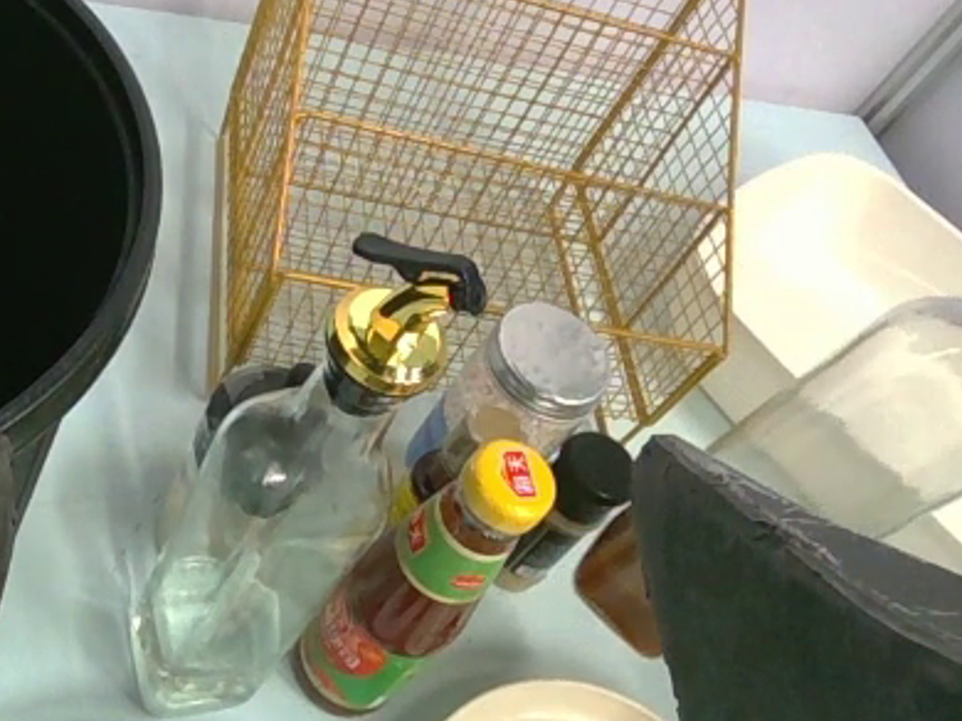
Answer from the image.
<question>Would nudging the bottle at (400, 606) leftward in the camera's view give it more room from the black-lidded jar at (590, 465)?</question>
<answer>Yes</answer>
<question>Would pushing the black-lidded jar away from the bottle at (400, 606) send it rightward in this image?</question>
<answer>Yes</answer>
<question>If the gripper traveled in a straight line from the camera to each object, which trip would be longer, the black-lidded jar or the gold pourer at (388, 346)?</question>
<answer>The black-lidded jar</answer>
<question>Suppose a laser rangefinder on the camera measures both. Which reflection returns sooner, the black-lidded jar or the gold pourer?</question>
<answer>The gold pourer</answer>
